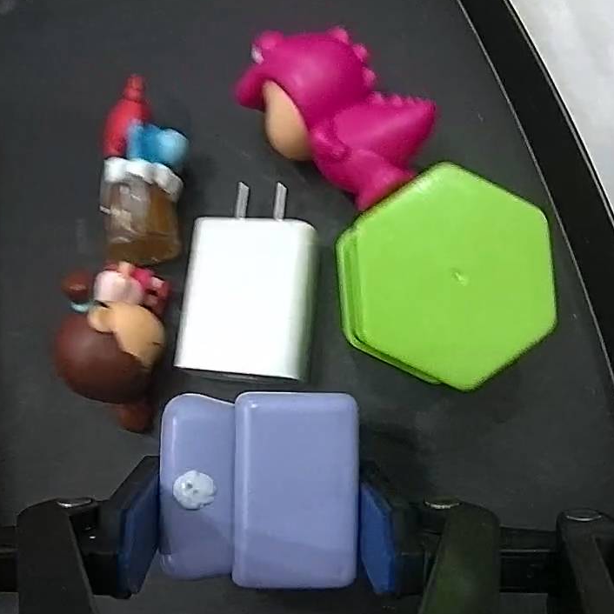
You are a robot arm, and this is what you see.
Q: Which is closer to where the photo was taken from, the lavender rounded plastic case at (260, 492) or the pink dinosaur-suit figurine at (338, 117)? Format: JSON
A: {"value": "lavender rounded plastic case"}
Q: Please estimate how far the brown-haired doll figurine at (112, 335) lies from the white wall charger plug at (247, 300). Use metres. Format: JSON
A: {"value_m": 0.039}
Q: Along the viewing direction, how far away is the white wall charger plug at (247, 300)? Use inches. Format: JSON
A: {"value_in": 7.0}
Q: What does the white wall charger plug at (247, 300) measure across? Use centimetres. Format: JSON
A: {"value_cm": 3.5}
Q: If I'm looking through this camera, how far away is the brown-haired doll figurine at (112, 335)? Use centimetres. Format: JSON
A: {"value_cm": 18.0}
